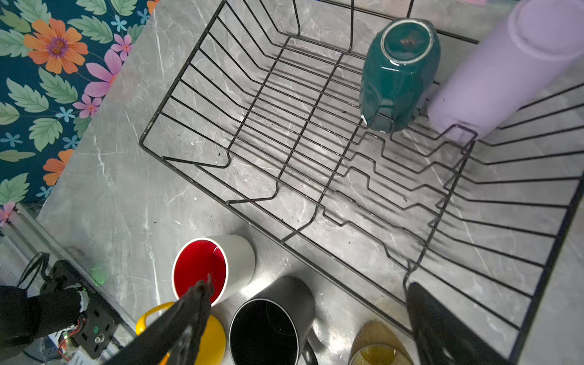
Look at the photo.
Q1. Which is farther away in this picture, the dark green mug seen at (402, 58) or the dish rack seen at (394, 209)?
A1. dish rack

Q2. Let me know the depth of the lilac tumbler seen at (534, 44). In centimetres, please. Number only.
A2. 16

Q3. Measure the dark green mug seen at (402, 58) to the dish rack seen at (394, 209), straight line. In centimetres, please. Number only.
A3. 19

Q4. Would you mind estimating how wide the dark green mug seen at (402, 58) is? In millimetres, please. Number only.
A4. 70

